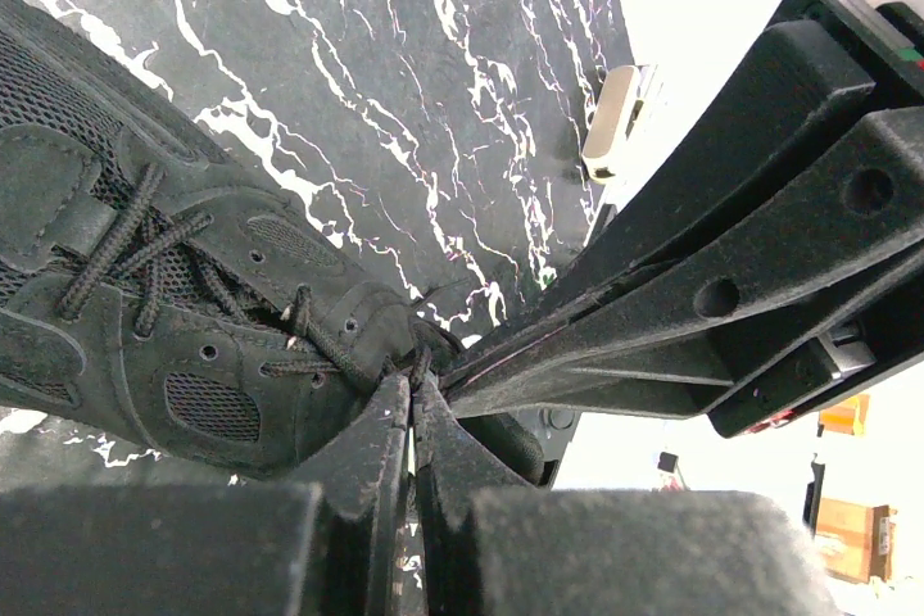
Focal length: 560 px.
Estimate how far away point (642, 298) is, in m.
0.129
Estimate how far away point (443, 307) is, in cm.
35.0
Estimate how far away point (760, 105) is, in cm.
11.1
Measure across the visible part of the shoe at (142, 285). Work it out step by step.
True size ≈ 8.5 cm
Opposite edges: (106, 429), (185, 117)
Size in the image = √((185 - 106)² + (429 - 117)²) = 322 px
